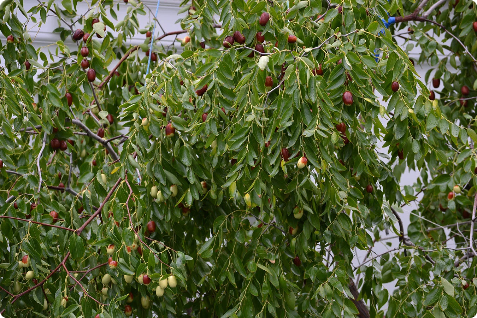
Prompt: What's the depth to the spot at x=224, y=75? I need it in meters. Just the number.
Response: 1.31

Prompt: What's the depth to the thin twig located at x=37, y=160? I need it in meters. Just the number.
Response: 1.48

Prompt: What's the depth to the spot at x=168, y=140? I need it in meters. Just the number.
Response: 1.38

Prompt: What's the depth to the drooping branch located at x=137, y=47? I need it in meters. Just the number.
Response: 1.77

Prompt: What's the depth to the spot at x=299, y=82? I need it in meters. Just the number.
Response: 1.22

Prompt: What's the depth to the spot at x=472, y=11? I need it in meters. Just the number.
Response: 1.75

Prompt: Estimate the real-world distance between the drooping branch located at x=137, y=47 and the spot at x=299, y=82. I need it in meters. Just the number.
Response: 0.67

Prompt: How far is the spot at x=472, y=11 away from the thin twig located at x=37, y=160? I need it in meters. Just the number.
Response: 1.07

